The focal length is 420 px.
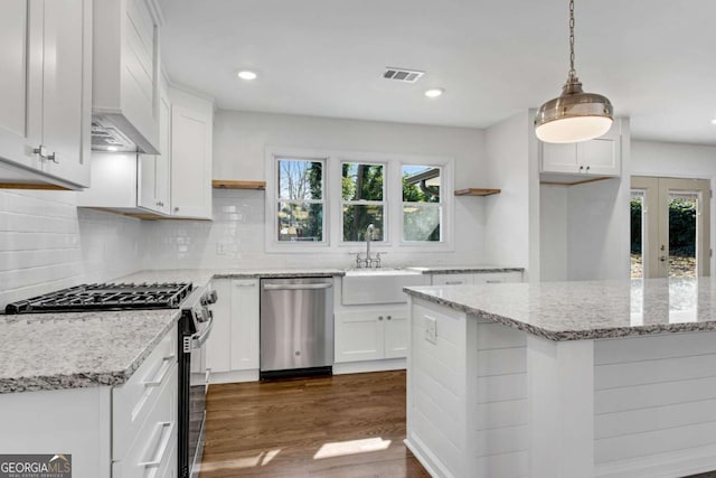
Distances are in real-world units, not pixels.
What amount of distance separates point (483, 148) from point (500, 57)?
200 centimetres

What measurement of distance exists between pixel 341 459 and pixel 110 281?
6.27ft

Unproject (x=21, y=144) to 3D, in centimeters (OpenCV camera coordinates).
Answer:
(-85, -24, 106)

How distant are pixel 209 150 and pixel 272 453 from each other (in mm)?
2490

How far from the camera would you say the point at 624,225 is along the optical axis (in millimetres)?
4473

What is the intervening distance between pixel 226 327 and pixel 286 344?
0.53 meters

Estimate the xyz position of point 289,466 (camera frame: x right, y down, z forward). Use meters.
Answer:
(-0.36, 1.20, 2.21)

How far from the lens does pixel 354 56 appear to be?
116 inches

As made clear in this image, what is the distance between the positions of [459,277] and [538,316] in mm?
2533

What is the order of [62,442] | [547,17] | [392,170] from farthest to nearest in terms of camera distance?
[392,170]
[547,17]
[62,442]

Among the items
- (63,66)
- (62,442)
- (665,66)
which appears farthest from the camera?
(665,66)

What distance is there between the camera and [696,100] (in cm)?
385

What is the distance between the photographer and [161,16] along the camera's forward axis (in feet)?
7.57

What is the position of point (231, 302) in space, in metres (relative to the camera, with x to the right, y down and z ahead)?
(-1.07, 0.54, 3.54)

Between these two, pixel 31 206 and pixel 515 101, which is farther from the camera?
pixel 515 101

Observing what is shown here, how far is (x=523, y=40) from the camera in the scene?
2727 millimetres

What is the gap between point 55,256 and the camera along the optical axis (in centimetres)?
212

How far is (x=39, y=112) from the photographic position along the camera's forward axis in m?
1.15

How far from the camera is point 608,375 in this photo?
73.5 inches

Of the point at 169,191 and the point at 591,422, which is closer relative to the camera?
the point at 591,422

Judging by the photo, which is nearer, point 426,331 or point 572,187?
point 426,331

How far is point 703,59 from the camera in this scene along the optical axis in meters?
2.99

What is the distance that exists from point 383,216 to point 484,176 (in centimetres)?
132
